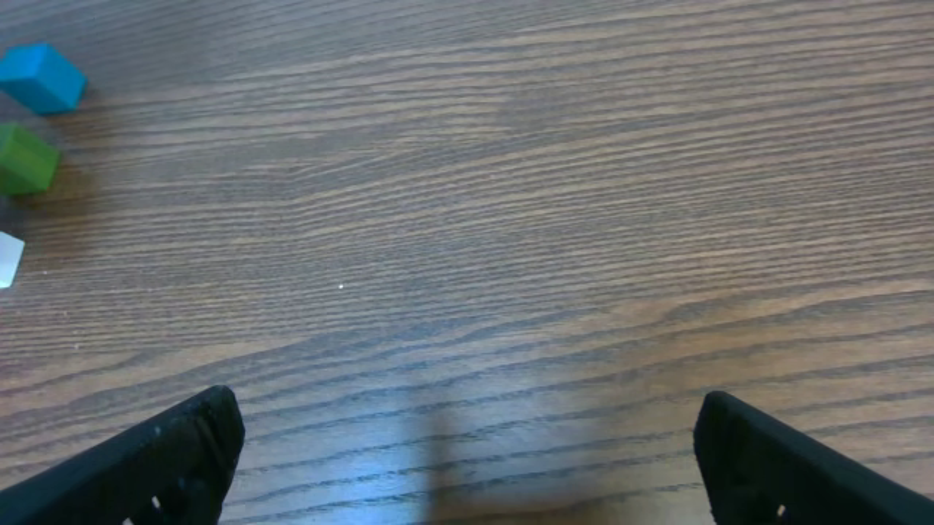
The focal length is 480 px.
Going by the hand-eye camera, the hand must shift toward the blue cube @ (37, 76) up.
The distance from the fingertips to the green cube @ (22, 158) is 11 inches.
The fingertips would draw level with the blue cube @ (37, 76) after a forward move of 8 inches.
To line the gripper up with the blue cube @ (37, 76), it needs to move 10 inches left.
